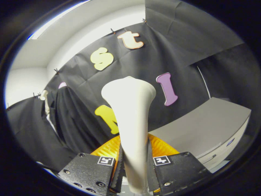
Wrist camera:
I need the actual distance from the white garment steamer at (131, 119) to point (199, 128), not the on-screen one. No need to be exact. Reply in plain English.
Point (199, 128) lies at a distance from the white garment steamer at (131, 119) of about 0.31 metres.
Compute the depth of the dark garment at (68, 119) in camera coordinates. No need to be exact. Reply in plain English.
The depth of the dark garment at (68, 119) is 0.27 metres.
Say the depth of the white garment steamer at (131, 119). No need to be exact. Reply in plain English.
In camera coordinates, the white garment steamer at (131, 119) has a depth of 0.11 metres.
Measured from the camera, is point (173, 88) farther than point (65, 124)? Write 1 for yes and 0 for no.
1
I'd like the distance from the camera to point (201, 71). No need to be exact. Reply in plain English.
In this image, the depth of point (201, 71) is roughly 0.49 metres.
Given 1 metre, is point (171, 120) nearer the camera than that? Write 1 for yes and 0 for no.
1
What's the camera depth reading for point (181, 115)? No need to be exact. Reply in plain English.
By my estimate, point (181, 115) is 0.66 metres from the camera.
